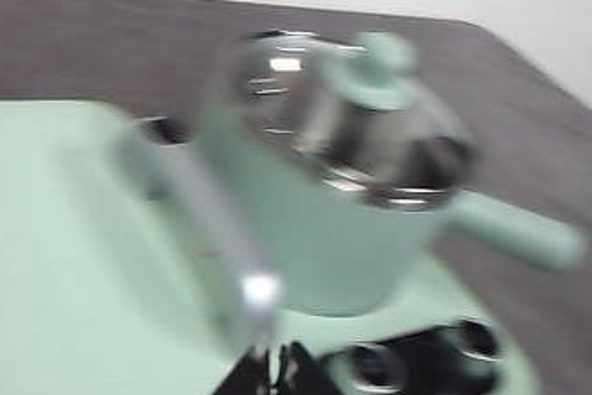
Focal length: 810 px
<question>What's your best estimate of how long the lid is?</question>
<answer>Somewhere around 0.147 m.</answer>
